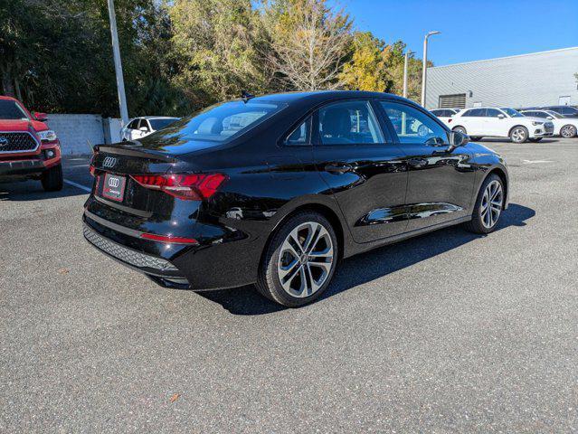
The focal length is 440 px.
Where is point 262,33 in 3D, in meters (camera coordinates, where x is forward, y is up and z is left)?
(29.33, 12.12, 1.74)

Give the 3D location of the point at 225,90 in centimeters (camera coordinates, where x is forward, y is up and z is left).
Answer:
(2889, 822, 413)

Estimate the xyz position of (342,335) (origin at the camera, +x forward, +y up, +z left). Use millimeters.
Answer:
(2916, -782, -351)

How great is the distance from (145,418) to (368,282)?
2.18 meters

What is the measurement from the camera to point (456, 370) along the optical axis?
2.54 metres

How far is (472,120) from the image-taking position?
833 inches

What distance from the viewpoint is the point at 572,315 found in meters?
3.20

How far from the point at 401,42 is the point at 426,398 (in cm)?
8185

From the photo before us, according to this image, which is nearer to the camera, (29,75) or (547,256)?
(547,256)

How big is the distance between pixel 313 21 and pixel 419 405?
26.2 metres

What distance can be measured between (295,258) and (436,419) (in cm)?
145

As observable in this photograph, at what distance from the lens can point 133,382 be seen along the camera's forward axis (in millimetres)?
2424

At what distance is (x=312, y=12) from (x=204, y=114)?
2457 cm

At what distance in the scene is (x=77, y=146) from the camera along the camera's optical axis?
20781mm

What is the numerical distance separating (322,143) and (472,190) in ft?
7.45

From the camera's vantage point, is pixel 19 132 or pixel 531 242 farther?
pixel 19 132

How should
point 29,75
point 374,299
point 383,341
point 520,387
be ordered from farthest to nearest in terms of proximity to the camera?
point 29,75 → point 374,299 → point 383,341 → point 520,387

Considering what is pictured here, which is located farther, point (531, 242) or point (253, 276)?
point (531, 242)

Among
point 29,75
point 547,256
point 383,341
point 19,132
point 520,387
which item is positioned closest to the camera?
point 520,387

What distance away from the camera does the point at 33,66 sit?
58.8 feet

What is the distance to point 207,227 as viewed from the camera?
9.08 feet

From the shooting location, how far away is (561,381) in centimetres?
243

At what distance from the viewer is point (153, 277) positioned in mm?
2883
